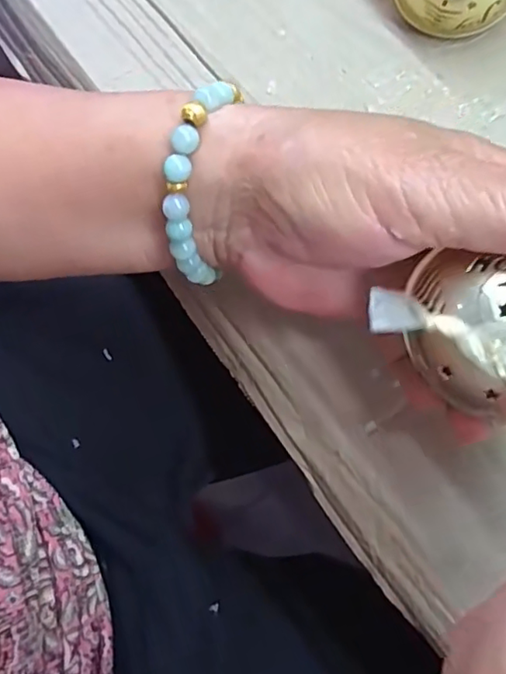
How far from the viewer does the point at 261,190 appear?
0.174m

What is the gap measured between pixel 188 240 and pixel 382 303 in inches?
2.76

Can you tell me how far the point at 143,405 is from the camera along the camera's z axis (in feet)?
1.222

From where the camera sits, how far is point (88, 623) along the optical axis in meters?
0.336

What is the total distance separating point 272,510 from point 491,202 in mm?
881

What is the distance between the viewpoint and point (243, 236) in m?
0.194

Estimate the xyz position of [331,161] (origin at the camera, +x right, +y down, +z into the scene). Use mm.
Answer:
(21, -49, 160)

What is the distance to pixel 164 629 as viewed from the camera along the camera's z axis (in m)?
0.397

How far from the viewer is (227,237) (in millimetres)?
199

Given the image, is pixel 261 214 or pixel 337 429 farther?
pixel 337 429

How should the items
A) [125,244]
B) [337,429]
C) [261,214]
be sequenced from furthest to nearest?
[337,429] → [125,244] → [261,214]

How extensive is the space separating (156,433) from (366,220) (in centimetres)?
25.8

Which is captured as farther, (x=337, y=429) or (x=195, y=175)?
(x=337, y=429)

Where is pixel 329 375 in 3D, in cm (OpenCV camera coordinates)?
(3.0, 1.5, 24.8)

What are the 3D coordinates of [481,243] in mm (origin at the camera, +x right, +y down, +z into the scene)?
(58, -25, 155)

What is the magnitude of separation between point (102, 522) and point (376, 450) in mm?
220

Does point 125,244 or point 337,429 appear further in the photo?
point 337,429

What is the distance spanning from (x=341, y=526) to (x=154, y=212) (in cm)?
15.3

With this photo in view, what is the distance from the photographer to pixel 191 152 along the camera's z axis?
182 mm

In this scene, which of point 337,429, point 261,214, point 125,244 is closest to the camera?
point 261,214

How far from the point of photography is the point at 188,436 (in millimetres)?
392

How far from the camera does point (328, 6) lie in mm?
295

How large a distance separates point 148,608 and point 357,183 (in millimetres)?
337
